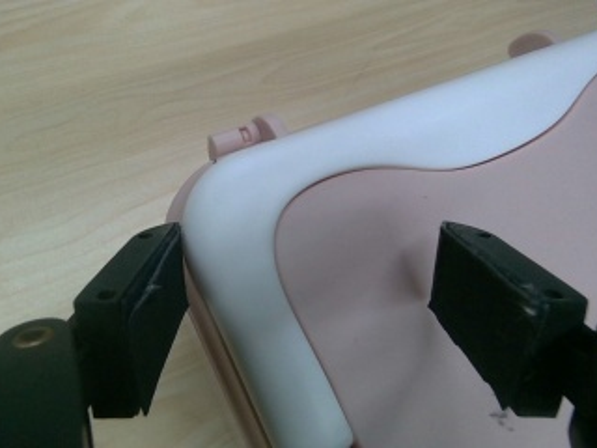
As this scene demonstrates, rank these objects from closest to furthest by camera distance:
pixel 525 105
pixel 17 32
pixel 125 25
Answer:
1. pixel 525 105
2. pixel 17 32
3. pixel 125 25

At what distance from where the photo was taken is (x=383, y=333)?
9.7 centimetres

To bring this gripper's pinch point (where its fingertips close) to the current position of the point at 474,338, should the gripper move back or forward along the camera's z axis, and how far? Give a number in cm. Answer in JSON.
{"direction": "back", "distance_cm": 2.8}

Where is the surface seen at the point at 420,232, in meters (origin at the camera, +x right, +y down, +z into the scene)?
(0.032, 0.002, 0.109)

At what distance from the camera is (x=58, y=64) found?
0.770 feet

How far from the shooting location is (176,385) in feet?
0.737

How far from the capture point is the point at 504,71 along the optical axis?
147 mm

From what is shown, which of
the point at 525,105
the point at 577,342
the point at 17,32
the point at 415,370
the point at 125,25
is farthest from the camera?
the point at 125,25

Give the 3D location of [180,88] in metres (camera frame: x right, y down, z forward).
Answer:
(-0.078, -0.088, 0.260)

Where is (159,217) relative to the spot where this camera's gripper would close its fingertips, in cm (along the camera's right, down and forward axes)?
(-8.6, -1.1, 12.6)

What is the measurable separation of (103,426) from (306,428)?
0.156 meters

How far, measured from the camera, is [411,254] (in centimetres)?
10.6

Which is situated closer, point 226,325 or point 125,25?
point 226,325

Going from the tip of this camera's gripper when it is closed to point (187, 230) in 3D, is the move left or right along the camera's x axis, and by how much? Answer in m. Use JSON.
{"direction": "left", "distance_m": 0.028}

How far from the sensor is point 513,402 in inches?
2.99

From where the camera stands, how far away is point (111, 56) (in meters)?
0.247

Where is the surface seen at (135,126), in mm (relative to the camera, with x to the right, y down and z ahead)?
(-102, -61, 245)

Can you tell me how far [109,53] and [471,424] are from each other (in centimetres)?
26.9

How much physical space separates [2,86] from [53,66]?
0.030m

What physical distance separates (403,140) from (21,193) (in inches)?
8.25

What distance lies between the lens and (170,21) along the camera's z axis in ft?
0.875

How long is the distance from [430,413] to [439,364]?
1.1 centimetres

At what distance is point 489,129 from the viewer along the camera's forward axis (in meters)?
0.127

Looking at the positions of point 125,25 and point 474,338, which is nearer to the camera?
point 474,338

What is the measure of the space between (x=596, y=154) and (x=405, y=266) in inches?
3.86

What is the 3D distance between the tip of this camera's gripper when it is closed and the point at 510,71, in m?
0.101

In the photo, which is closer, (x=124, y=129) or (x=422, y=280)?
(x=422, y=280)
